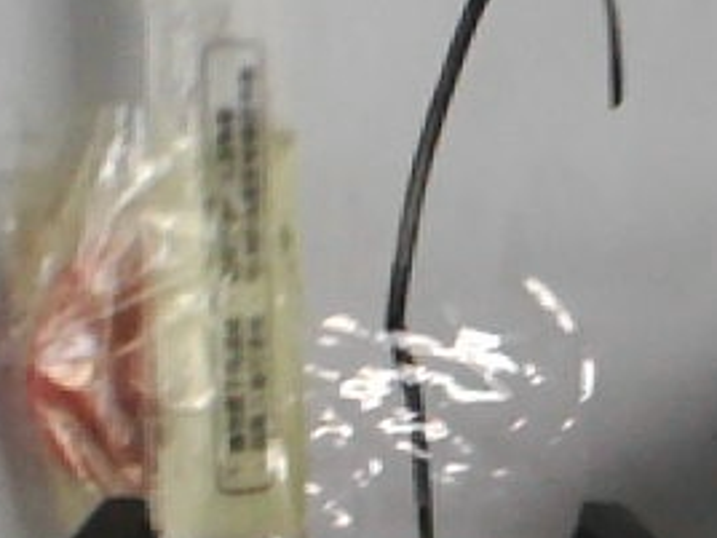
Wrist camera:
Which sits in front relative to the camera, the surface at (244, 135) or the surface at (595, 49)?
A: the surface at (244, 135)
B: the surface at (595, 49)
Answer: A
